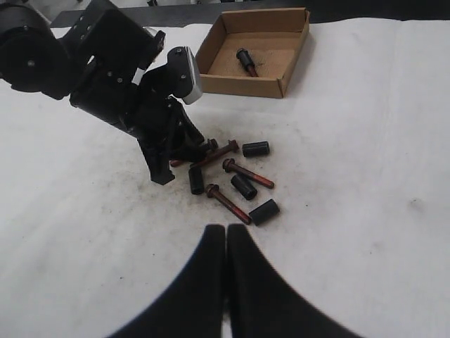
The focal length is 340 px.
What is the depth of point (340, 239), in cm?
37.1
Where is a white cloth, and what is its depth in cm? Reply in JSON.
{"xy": [95, 239], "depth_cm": 46.9}
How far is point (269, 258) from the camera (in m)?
0.384
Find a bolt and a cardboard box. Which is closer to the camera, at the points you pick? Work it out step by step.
Bolt: at (213, 191), depth ≈ 43.9 cm
Cardboard box: at (272, 34), depth ≈ 59.1 cm
Comparison: 43.9 < 59.1
Closer to the camera: bolt
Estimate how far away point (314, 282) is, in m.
0.356
